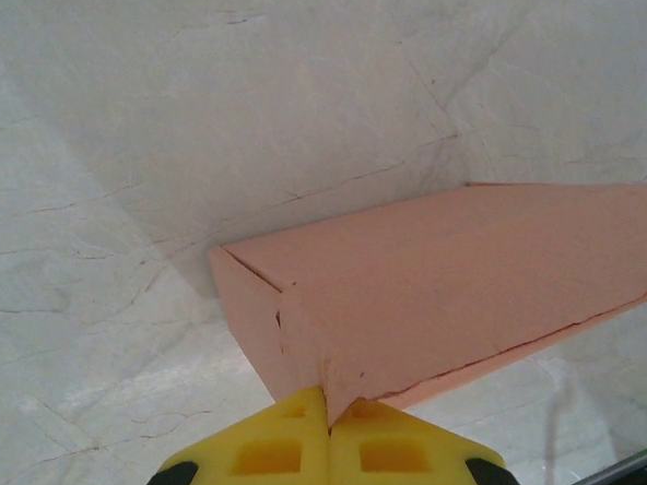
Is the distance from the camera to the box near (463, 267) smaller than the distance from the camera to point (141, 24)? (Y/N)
Y
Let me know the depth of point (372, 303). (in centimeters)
9.1 cm
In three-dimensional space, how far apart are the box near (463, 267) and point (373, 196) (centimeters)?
12.4 cm
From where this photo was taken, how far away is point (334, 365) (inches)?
3.1 in
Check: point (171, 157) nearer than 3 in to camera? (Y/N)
N
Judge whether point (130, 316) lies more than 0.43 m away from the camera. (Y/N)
N
